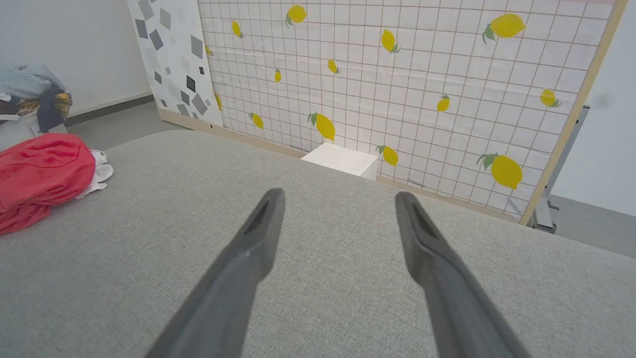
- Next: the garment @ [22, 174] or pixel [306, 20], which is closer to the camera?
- Closer: the garment @ [22, 174]
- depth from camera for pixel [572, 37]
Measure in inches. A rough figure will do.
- Roughly 22 in.
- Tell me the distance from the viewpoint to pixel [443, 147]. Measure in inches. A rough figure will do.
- The camera is 32 in from pixel [443, 147].
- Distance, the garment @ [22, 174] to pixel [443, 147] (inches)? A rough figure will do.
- The distance is about 35 in.
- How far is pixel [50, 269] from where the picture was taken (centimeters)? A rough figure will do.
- 29 cm.
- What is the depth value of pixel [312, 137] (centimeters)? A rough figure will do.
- Its depth is about 109 cm.
